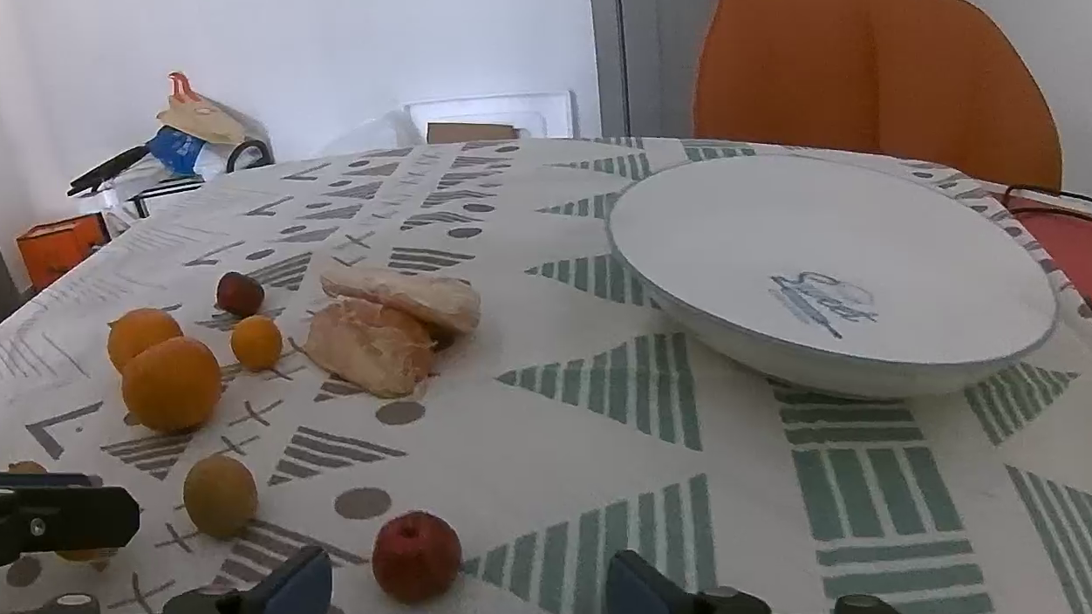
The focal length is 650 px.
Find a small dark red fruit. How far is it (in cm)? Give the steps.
Location: (415, 561)
Opposite edges: (372, 570), (459, 543)
Size in pixels = sqrt((459 - 372)**2 + (570 - 543)**2) = 91 px
Real size ~ 2.5 cm
Depth = focal length * real size / size in pixels = 650 * 2.5 / 91 = 17.9 cm
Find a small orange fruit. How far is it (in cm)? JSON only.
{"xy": [174, 384], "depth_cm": 24.1}
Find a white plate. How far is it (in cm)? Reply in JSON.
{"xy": [828, 274], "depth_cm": 27.8}
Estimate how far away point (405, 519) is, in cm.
17.7
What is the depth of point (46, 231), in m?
2.131
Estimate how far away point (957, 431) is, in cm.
19.1
